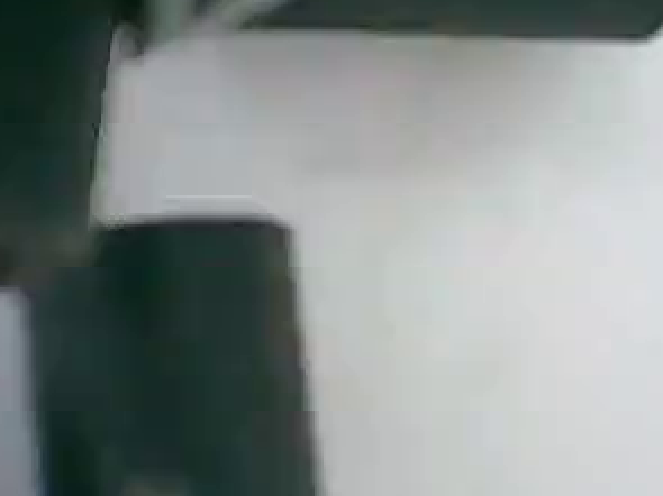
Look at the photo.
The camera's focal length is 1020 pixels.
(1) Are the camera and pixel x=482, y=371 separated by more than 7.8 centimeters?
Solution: Yes.
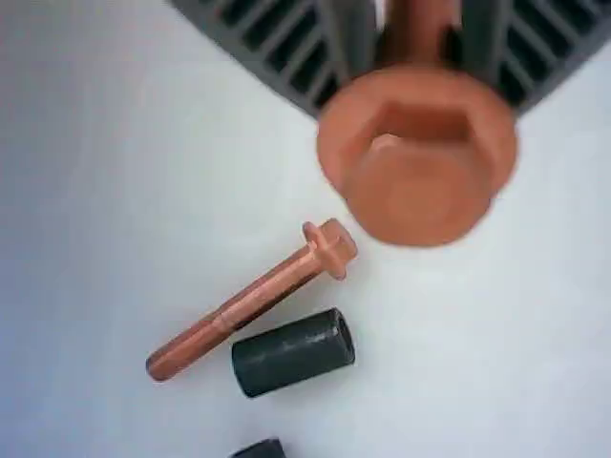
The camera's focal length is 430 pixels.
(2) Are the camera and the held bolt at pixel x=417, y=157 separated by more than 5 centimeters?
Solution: Yes.
